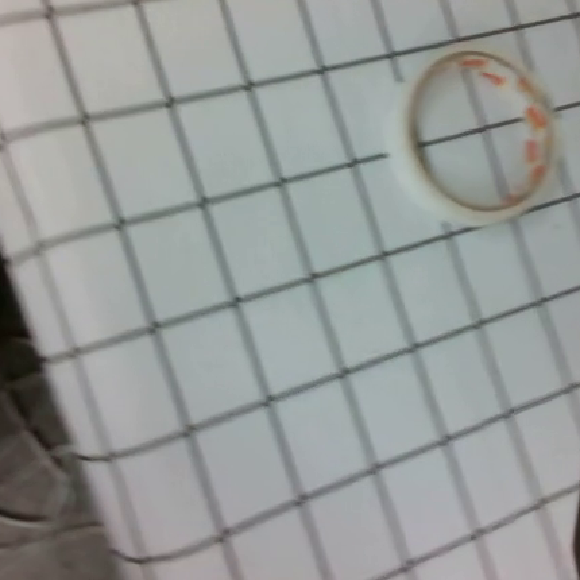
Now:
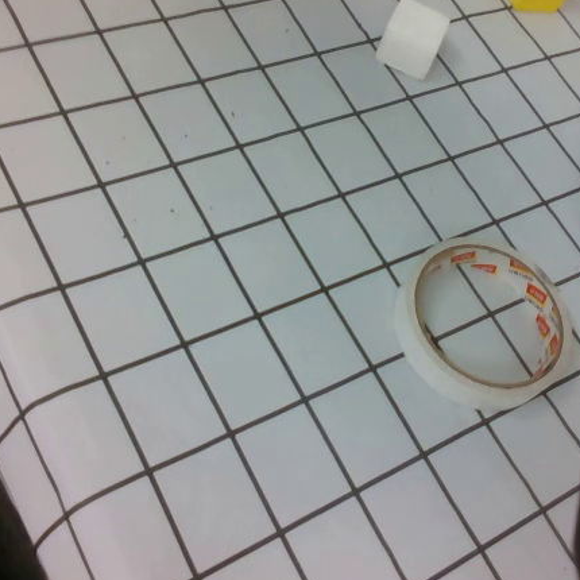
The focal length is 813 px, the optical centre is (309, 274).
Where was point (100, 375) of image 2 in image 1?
[80, 117]
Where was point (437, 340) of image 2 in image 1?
[423, 146]
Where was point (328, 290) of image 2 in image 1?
[326, 72]
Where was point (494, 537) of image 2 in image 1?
[427, 339]
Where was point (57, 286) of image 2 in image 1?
[46, 14]
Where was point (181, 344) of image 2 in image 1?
[166, 101]
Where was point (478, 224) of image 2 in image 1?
[499, 26]
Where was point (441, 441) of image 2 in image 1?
[403, 246]
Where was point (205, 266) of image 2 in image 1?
[205, 21]
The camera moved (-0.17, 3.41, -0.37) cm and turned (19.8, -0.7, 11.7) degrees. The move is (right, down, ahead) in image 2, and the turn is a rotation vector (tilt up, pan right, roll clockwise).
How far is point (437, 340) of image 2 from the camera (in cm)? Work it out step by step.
In image 1: (423, 146)
Lens distortion: small
Without the rotation = (423, 146) rotated by (-19.8, 0.7, -11.7) degrees = (434, 406)
Parallax in y = 406 - 340 = 66 px
Pixels from centre = 406 - 274 = 132 px
Depth = (focal length · move down - pixels from centre · move ahead) / parallax = (813 · 3.41 - 132 · (-0.37)) / 66 = (2772.33 - (-48.84)) / 66 = 2821.17 / 66 = 42.7 cm
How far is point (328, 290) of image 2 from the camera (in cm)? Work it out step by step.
In image 1: (326, 72)
Lens distortion: small
Without the rotation = (326, 72) rotated by (-19.8, 0.7, -11.7) degrees = (324, 355)
Parallax in y = 355 - 290 = 65 px
Pixels from centre = 355 - 274 = 81 px
Depth = (focal length · move down - pixels from centre · move ahead) / parallax = (813 · 3.41 - 81 · (-0.37)) / 65 = (2772.33 - (-29.97)) / 65 = 2802.3 / 65 = 43.1 cm
